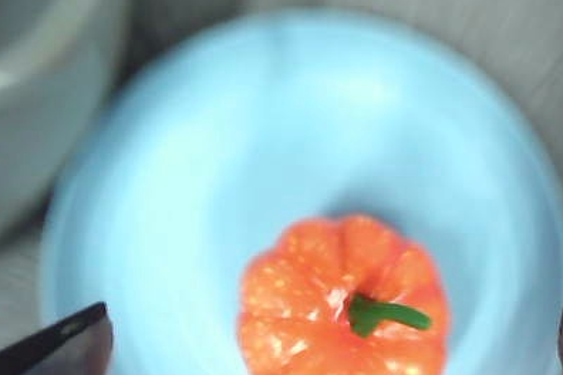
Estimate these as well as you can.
**Question:** how far is the orange-red pumpkin in front of gripper along the direction its pointing
Answer in centimetres.
**Answer:** I'd say 6.5 cm.

**Question:** how far is the blue plate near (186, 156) in front of gripper along the direction its pointing
Answer in centimetres.
**Answer:** I'd say 14.8 cm.

**Question:** In the wrist view, how should the gripper be shifted to sit in line with the orange-red pumpkin? Answer in centimetres.
**Answer:** Move the gripper 0.1 cm to the right and 4.2 cm down.

**Question:** Left/right offset of the blue plate with respect to the end effector? Answer in centimetres.
**Answer:** Estimate: 6.5 cm to the left.

